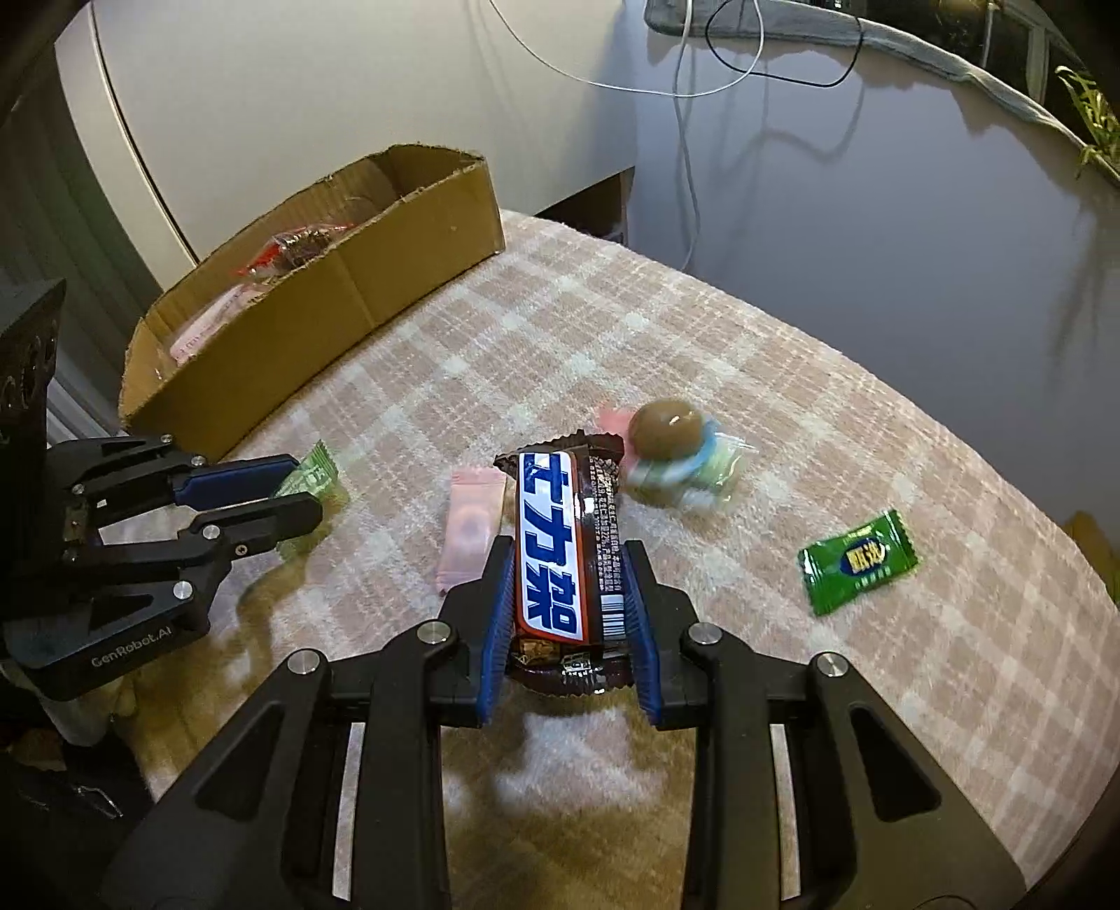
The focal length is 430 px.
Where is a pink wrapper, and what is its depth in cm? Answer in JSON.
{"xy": [476, 488], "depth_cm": 16.0}
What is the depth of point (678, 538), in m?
0.142
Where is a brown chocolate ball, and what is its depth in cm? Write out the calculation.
Position in the image: (666, 431)
Edge pixels: (628, 429), (703, 429)
Apparent span = 703 - 628 = 75 px
Real span ~ 2.6 cm
Distance = focal length * real span / apparent span = 430 * 2.6 / 75 = 14.9 cm
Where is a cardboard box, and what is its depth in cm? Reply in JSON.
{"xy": [437, 222], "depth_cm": 20.7}
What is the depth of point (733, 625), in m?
0.122
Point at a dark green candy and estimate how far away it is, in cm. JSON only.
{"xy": [841, 567], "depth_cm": 12.1}
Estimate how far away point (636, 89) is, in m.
0.487
